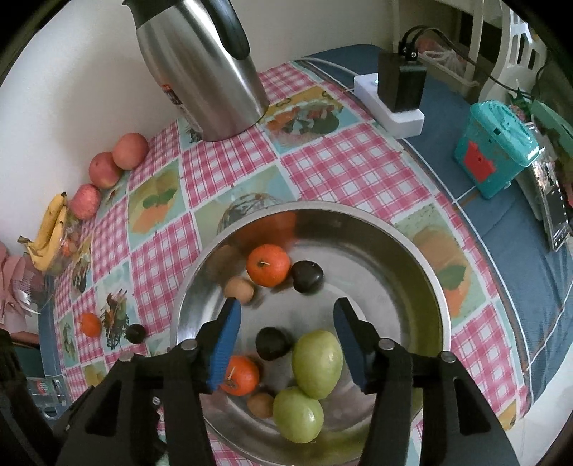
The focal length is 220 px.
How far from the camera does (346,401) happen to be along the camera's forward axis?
147 mm

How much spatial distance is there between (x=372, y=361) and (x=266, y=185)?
202 mm

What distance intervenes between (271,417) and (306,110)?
355mm

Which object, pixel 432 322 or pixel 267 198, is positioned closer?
pixel 432 322

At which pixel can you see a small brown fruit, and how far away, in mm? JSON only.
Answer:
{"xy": [260, 404], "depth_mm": 146}

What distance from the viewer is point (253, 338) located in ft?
0.61

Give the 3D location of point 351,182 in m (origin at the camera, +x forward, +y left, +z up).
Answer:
(0.208, -0.066, 0.064)

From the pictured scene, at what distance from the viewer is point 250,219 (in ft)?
0.60

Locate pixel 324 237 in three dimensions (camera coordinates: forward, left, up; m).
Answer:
(0.187, -0.034, 0.007)

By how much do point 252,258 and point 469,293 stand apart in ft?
0.66

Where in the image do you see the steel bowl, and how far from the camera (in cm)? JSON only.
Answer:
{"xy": [426, 287], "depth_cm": 13.6}

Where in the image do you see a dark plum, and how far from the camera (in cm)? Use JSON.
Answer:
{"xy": [274, 343], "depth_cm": 16.1}

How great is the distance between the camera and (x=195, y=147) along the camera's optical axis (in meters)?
0.29

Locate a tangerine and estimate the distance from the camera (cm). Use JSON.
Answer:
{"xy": [239, 375], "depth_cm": 14.9}

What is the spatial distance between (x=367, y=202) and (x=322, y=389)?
167mm

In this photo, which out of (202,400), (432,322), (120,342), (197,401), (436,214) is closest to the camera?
(197,401)

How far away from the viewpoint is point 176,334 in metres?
0.17

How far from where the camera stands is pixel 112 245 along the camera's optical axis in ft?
0.90

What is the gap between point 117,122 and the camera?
27.8 cm

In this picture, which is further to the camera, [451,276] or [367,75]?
[367,75]

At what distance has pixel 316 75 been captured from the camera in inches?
11.07
